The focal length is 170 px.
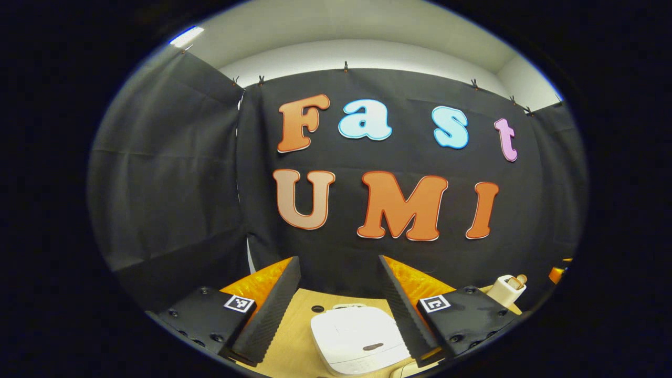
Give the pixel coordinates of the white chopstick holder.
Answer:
(505, 290)

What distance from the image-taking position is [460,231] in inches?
22.79

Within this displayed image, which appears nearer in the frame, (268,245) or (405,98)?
(405,98)

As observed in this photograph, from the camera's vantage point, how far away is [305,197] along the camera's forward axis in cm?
74.6

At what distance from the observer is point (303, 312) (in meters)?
0.551

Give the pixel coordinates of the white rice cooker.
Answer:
(357,338)

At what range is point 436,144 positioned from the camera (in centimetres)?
59.4

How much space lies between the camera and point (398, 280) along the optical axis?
0.100 metres

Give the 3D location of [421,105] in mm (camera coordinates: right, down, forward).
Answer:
(390, -439, 597)

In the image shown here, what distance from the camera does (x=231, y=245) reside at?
2.316 ft

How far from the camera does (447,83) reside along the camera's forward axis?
1.805 ft

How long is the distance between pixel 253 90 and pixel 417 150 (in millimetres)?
1003

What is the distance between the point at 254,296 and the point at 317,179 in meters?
0.657

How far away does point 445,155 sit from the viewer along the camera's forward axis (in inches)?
23.04

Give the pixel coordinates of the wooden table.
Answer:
(294, 341)

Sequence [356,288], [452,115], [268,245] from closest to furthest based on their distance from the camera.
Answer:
[452,115]
[356,288]
[268,245]

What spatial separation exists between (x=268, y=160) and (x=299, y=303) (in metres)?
0.824

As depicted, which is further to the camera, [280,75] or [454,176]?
[280,75]

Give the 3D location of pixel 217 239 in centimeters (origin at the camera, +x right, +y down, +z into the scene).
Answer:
(-56.4, 26.2, 62.1)

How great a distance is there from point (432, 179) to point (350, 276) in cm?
62.4
